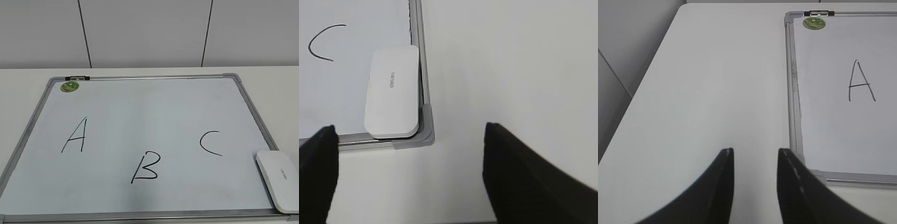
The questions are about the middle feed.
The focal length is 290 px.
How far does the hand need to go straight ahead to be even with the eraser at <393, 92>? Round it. ~20 cm
